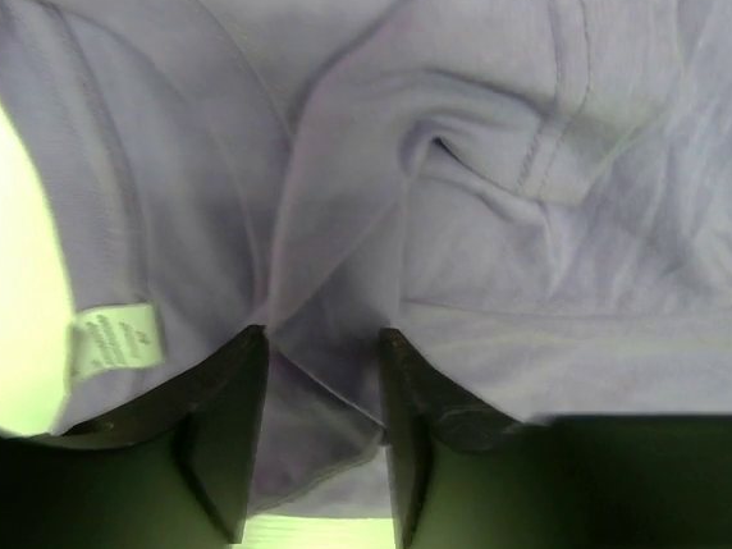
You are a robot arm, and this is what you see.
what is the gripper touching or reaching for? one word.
fabric
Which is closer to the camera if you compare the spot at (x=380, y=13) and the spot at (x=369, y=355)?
the spot at (x=380, y=13)
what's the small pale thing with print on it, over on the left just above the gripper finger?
a clothing label
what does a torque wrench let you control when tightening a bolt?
how tight it gets
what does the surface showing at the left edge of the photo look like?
plain, pale yellow-green
